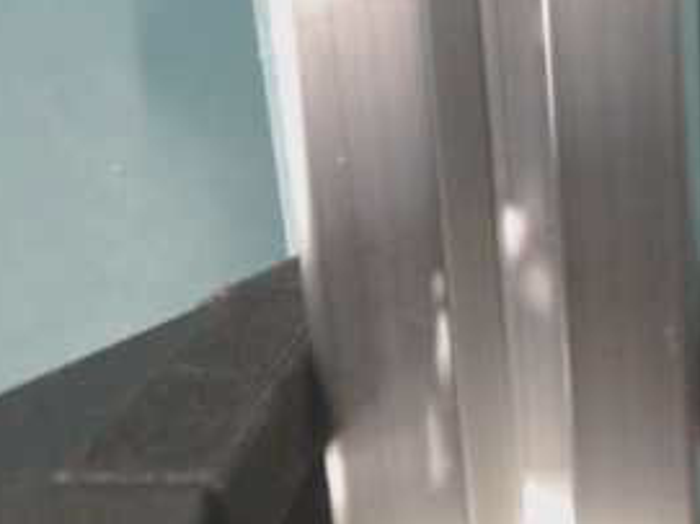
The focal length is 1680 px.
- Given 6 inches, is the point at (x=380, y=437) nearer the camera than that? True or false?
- true
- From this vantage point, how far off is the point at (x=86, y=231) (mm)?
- Around 190 millimetres.
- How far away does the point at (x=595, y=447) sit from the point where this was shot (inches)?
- It's about 4.8 inches away.
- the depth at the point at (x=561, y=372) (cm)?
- Roughly 12.1 centimetres from the viewpoint.
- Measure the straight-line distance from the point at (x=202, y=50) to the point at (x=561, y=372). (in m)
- Looks like 0.072 metres.
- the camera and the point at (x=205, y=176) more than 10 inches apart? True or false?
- false
